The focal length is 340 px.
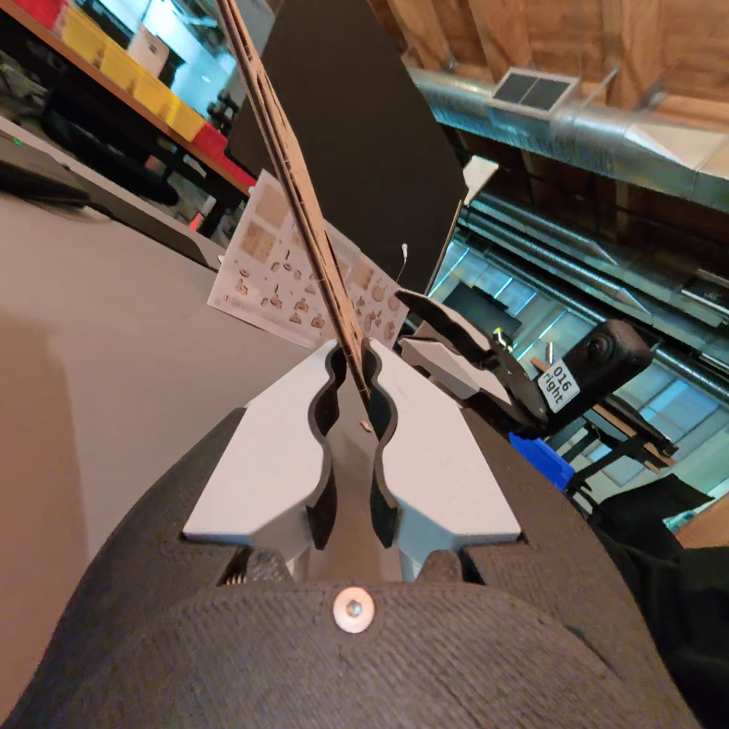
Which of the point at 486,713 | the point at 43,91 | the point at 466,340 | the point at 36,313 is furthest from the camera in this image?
the point at 43,91

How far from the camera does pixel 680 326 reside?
4488 mm

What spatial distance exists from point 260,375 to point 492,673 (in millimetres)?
322

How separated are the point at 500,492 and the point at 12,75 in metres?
4.597

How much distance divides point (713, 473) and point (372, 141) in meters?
6.727

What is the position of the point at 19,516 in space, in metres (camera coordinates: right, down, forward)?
(-0.125, 0.055, 0.120)

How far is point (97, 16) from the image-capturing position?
1.640 meters

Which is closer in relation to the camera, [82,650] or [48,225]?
[82,650]

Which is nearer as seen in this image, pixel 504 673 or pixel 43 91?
pixel 504 673

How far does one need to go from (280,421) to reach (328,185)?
469 mm

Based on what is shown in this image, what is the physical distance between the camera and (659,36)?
102.73 inches

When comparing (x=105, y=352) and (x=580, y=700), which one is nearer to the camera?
(x=580, y=700)

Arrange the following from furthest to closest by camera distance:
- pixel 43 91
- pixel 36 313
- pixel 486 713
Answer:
pixel 43 91, pixel 36 313, pixel 486 713

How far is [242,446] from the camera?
82 millimetres

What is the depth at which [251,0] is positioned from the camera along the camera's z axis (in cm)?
477.0

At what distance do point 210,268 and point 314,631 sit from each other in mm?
558

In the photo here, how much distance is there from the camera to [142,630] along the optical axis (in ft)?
0.162

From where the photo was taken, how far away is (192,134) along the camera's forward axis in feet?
4.676

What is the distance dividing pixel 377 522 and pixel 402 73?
653 mm

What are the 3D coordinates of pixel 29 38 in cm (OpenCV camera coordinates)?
(-108.3, -105.1, 113.3)

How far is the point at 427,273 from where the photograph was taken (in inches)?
27.80

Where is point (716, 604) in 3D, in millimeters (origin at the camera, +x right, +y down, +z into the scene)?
(311, 212, 300)

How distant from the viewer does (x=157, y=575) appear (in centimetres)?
5.6
